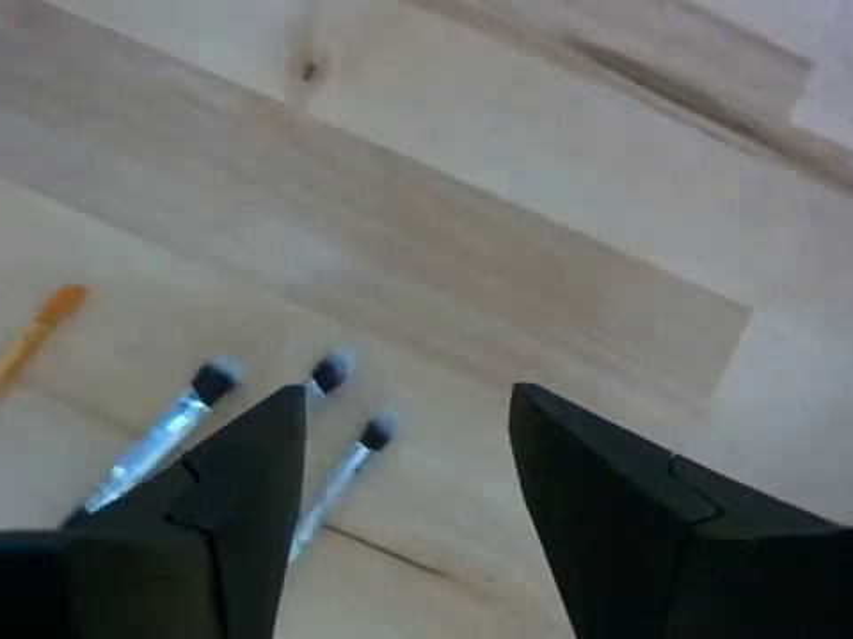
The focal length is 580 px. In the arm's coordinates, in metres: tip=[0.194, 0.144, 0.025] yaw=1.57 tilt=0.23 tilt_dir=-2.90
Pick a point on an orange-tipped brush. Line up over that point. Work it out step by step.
Orange-tipped brush: at (63, 302)
Where the gripper would land: (416, 367)
Gap right in the image ≈ -0.090 m
Gap up in the image ≈ 0.016 m
Image right, in the arm's axes = (cos(yaw), sin(yaw)) = (cos(1.57), sin(1.57)) = (0.001, 1.000)
Image up, in the arm's axes = (-sin(yaw), cos(yaw)) = (-1.000, 0.001)
Move = gap right * image right + gap up * image up = -0.090 * (0.001, 1.000) + 0.016 * (-1.000, 0.001) = (-0.016, -0.090) m
Target = tip + move = (0.194, 0.144) + (-0.016, -0.090) = (0.178, 0.054) m
Distance to move = sqrt((-0.016)^2 + (-0.090)^2) = 0.091 m
Lined up before the move (within 0.02 m)? 0.091 >= 0.02, so no
